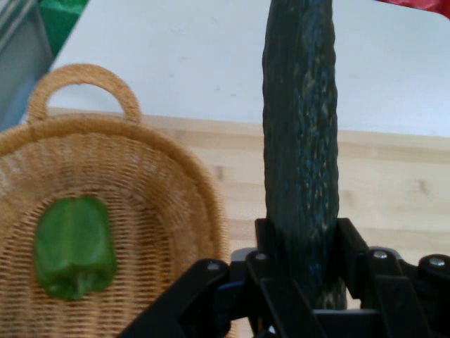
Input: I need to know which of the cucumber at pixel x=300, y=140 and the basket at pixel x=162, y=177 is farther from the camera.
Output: the basket
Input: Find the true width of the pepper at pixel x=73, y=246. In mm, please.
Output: 67 mm
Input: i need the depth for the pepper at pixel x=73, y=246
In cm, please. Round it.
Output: 37 cm
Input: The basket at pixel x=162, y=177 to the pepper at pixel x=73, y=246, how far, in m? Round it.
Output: 0.13 m
